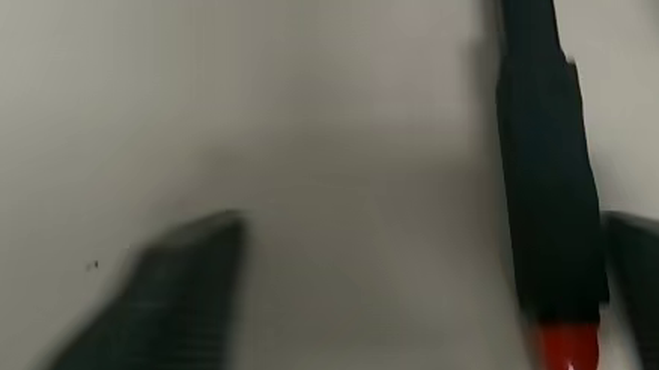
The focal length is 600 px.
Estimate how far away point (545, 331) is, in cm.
9.2
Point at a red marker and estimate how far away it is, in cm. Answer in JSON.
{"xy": [548, 179], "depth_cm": 9.7}
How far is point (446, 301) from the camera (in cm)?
10.0
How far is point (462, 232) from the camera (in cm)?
10.3
